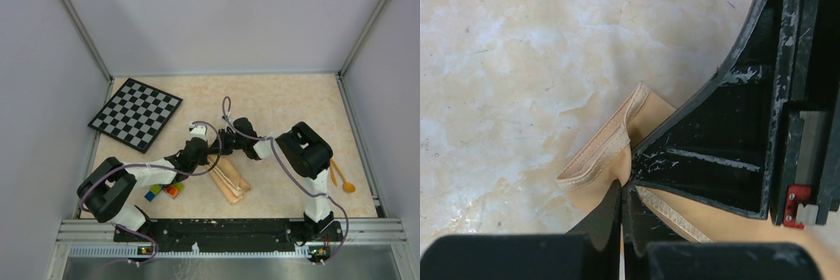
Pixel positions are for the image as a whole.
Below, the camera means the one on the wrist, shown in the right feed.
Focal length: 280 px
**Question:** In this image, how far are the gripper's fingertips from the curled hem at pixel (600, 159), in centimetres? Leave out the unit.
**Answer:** 2.0

